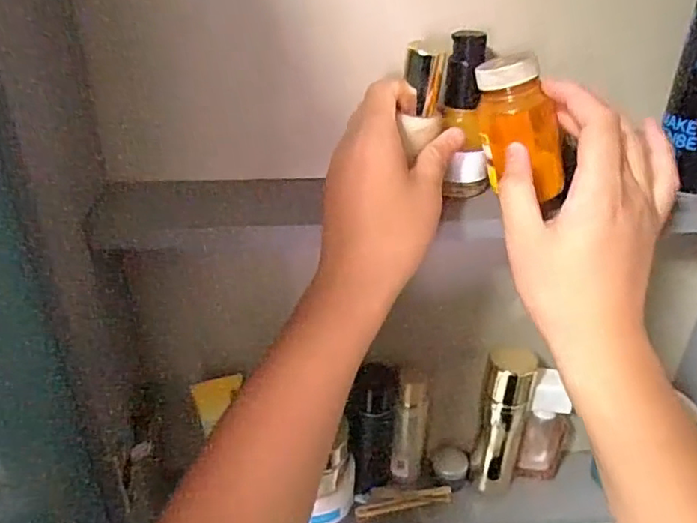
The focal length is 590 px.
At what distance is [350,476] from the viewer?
22.54 inches

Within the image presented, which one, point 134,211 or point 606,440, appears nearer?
point 606,440

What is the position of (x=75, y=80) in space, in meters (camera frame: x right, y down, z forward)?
(-0.186, -0.123, 0.406)

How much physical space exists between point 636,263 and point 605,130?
7.8 cm

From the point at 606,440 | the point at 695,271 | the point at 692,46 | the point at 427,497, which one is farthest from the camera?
the point at 427,497

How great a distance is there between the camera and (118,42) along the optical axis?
1.396 ft

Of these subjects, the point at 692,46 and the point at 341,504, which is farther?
the point at 341,504

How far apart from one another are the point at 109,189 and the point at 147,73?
93 millimetres

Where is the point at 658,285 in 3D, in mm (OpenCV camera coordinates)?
(298, 23, 565)

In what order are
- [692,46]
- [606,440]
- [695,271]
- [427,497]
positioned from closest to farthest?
[606,440], [692,46], [695,271], [427,497]

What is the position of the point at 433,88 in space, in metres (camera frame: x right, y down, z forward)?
(0.055, -0.111, 0.380)

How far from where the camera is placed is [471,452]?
0.606 meters

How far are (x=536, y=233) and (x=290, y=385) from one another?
0.166 metres

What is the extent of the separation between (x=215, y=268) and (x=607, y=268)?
315 millimetres

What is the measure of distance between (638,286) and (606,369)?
0.051 meters

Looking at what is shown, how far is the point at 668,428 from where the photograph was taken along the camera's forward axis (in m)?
0.327

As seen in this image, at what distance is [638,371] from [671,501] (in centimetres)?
6.9

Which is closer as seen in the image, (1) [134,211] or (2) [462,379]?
(1) [134,211]

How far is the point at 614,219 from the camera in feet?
1.085

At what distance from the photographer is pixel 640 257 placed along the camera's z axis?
13.33 inches

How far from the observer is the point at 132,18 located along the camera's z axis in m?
0.429

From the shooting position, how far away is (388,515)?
584 mm

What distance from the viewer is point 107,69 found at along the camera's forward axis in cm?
42.3
